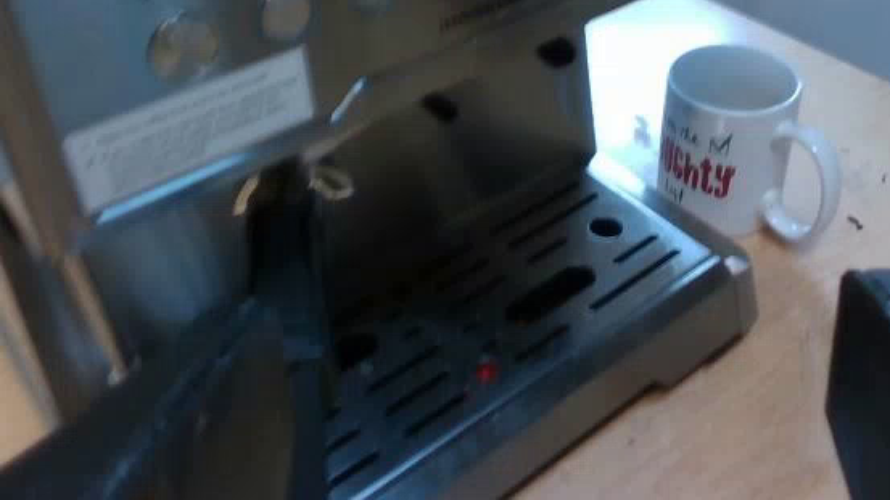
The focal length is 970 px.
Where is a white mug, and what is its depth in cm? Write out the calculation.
Pixel: (731, 126)
Edges: (743, 233), (762, 52)
Size in the image = sqrt((762 - 743)^2 + (233 - 52)^2) = 182 px
Actual size: about 11.4 cm
Distance from the camera = focal length * actual size / size in the image = 970 * 11.4 / 182 = 60.8 cm
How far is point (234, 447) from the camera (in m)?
0.101
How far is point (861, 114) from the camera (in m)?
0.719
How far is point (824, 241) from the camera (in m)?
0.605
